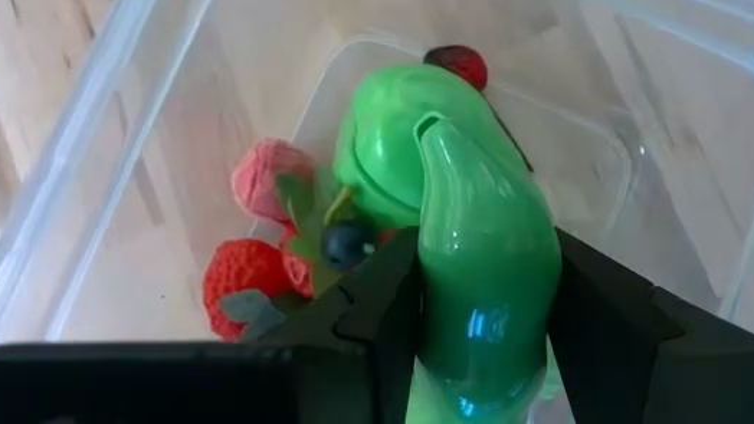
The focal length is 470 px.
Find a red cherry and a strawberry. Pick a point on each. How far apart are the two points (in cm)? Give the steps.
Red cherry: pixel (456, 58), depth ≈ 15.5 cm
Strawberry: pixel (245, 268), depth ≈ 14.0 cm
Difference in the image plane ≈ 9.2 cm
Depth difference = 15.5 - 14.0 = 1.5 cm
Total distance = √(difference in the image plane² + depth difference²) = √(9.2² + 1.5²) = 9.3 cm
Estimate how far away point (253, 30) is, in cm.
17.6
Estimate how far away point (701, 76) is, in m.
0.169
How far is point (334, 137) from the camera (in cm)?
17.1
